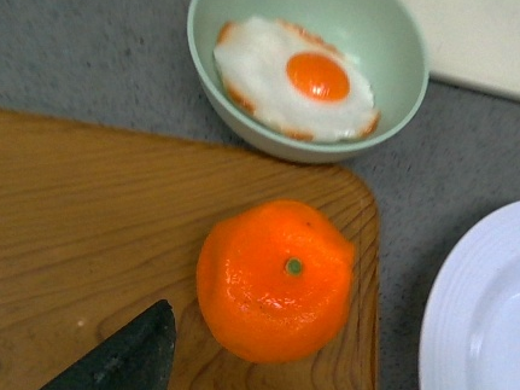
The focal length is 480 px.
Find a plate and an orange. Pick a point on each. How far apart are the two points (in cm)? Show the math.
Plate: pixel (510, 347), depth ≈ 28.9 cm
Orange: pixel (275, 281), depth ≈ 19.7 cm
Difference in the image plane ≈ 14.1 cm
Depth difference = 28.9 − 19.7 = 9.2 cm
Distance = √(difference in the image plane² + depth difference²) = √(14.1² + 9.2²) = 16.8 cm
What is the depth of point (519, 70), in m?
0.377
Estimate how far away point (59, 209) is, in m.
0.238
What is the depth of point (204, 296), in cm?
20.6
